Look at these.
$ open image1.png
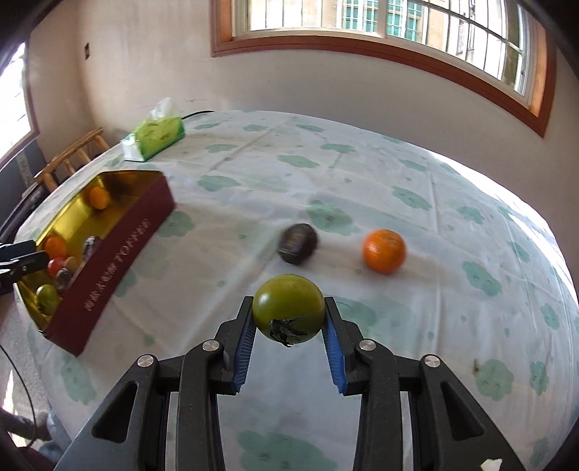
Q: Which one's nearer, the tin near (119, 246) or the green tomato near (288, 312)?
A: green tomato
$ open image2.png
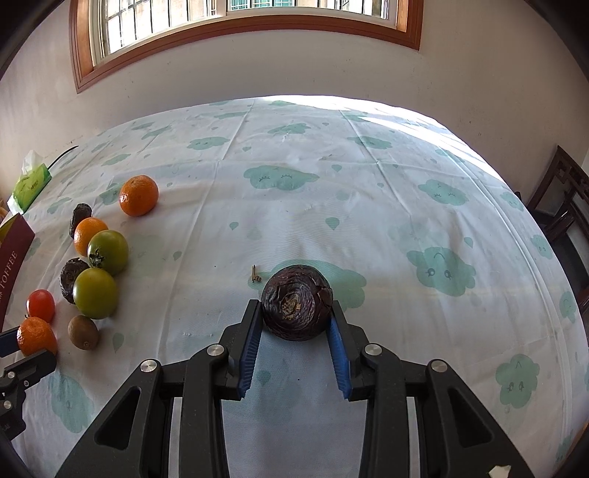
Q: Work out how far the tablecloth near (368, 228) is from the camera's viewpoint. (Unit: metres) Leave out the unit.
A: 0.17
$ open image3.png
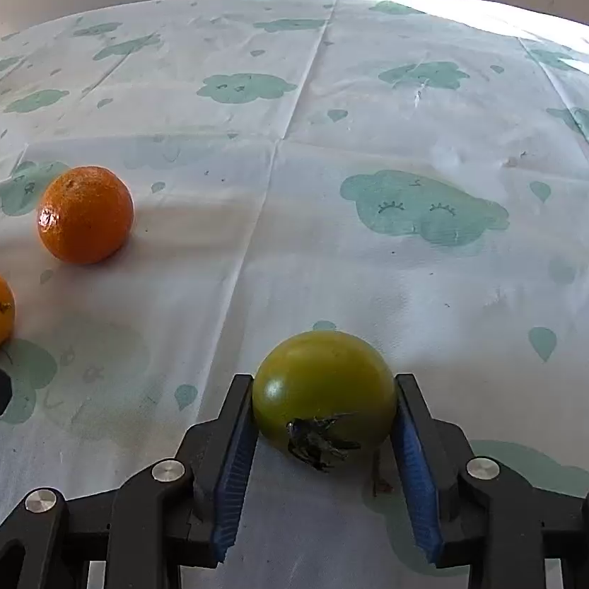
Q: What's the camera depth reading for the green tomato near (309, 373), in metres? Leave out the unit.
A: 0.10
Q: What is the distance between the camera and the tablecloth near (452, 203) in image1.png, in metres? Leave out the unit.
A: 0.28
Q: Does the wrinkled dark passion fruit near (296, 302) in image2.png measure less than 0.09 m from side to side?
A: yes
